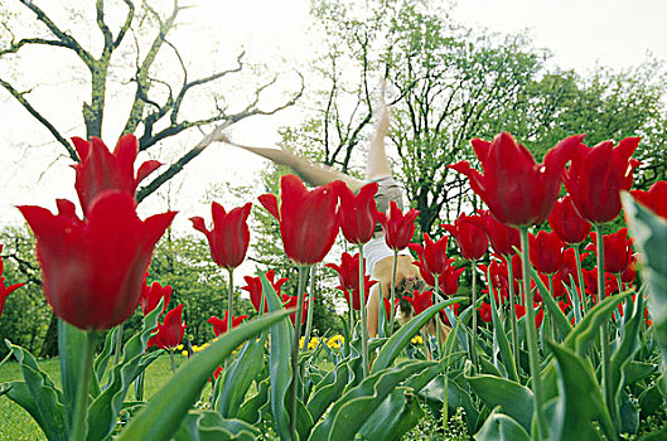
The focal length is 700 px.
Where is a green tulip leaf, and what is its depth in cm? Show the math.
Pixel: (626, 349)
Opposite edges: (615, 413), (639, 294)
Span in pixels = √((639 − 615)² + (413 − 294)²) = 121 px
Actual span ≈ 13.3 cm
Depth = focal length × actual span / span in pixels = 700 × 13.3 / 121 = 76.9 cm
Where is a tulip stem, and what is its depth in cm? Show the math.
Pixel: (605, 326)
Opposite edges: (595, 223), (613, 420)
Span in pixels = √((613 − 595)² + (420 − 223)²) = 198 px
Actual span ≈ 20.5 cm
Depth = focal length × actual span / span in pixels = 700 × 20.5 / 198 = 72.5 cm
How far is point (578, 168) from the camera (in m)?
0.766
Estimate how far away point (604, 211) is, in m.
0.760
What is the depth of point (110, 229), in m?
0.552
